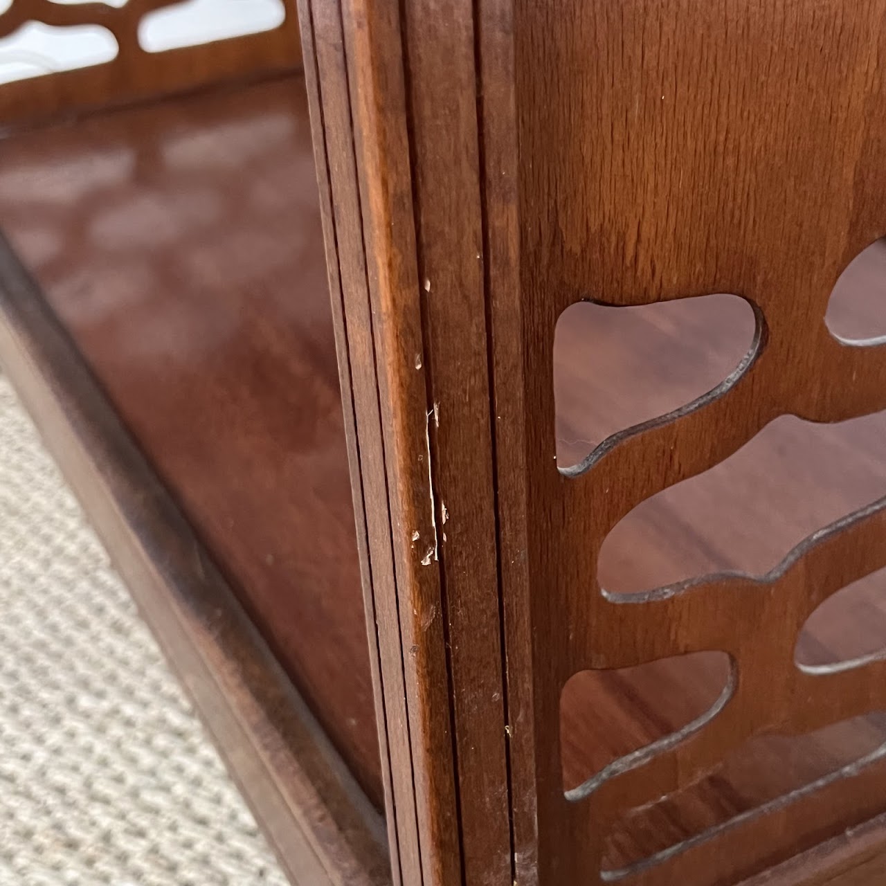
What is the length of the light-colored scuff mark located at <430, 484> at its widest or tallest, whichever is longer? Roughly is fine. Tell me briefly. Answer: Approximately 3 cm.
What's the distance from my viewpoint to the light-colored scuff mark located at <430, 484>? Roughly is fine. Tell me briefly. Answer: About 33 cm.
